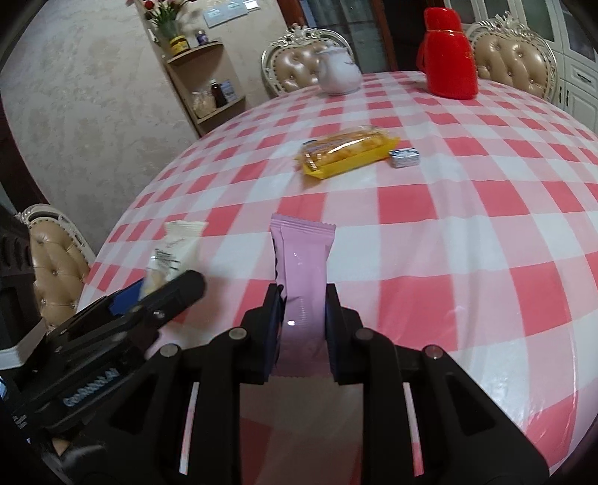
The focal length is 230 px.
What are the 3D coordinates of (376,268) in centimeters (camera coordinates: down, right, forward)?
(2.6, 5.5, 16.4)

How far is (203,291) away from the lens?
0.127 m

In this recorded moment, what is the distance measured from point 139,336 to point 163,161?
1076 millimetres

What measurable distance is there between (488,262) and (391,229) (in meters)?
0.088

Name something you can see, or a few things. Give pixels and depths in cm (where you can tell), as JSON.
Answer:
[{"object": "pink packet", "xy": [303, 284], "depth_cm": 11.4}, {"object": "white teapot", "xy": [338, 73], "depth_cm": 47.7}, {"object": "red thermos", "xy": [449, 56]}]

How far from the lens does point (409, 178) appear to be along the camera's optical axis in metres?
0.223

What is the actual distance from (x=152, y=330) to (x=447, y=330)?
6.53 inches

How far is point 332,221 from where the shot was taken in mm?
213

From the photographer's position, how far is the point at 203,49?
0.781m

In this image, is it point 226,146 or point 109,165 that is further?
point 109,165

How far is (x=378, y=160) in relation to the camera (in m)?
0.263

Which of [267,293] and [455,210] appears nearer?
[267,293]

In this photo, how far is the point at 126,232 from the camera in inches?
14.71

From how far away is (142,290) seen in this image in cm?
13.9

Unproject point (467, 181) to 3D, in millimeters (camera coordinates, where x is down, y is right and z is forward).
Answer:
(-54, 174, 192)

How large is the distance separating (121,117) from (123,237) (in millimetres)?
765

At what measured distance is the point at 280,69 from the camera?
104.5 cm

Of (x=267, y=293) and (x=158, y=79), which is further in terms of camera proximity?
(x=158, y=79)
